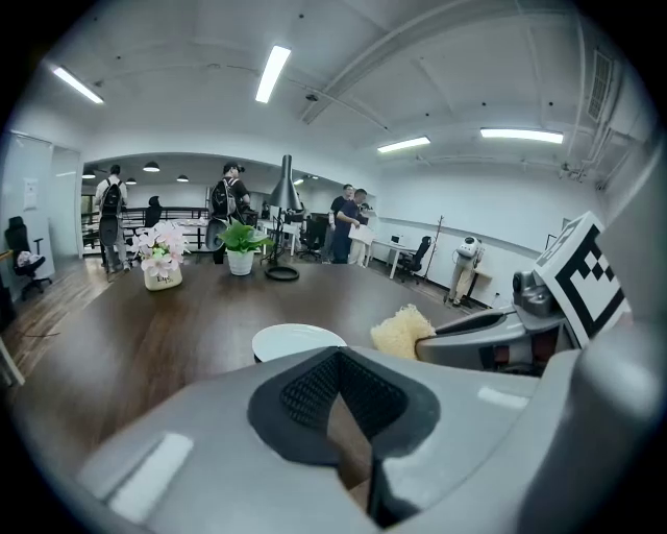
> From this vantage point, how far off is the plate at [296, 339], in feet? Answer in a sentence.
I'd estimate 0.9 feet.
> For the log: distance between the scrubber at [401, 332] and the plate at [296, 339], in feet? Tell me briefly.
About 0.7 feet, straight-line.
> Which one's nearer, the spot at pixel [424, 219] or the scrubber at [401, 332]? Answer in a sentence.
The scrubber at [401, 332] is nearer the lens.
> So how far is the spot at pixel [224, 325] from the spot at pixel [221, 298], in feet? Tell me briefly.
Somewhere around 0.4 feet.
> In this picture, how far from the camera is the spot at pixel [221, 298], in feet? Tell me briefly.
1.2 feet, roughly.
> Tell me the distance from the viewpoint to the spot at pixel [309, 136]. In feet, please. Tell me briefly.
About 9.8 feet.
